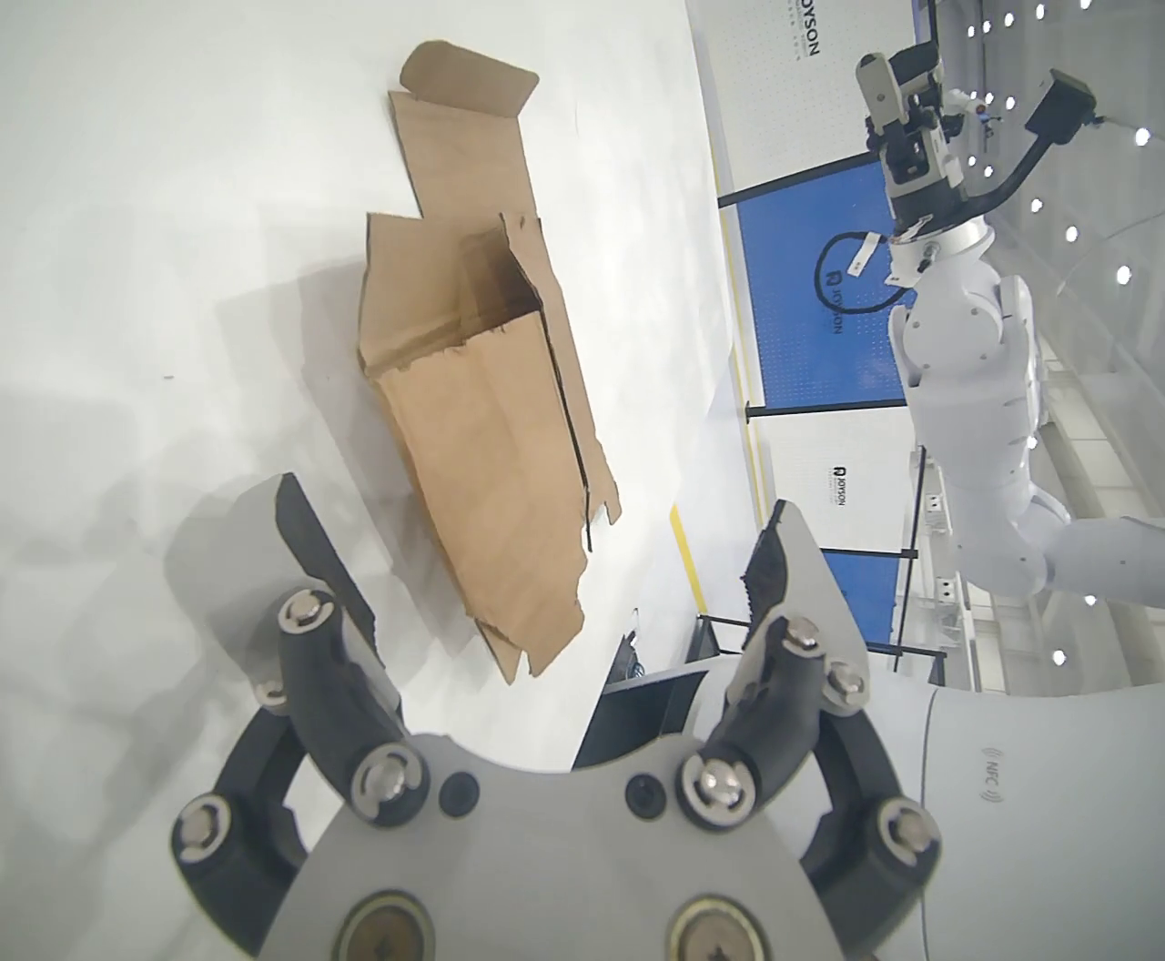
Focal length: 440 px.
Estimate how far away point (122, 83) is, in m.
0.08
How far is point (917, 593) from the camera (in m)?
4.03
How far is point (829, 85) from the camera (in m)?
1.94
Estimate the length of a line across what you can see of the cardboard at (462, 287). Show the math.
True span ~ 22.8 cm
Edges: (416, 49), (537, 674)
Span in pixels = sqrt((537 - 416)**2 + (674 - 49)**2) = 637 px
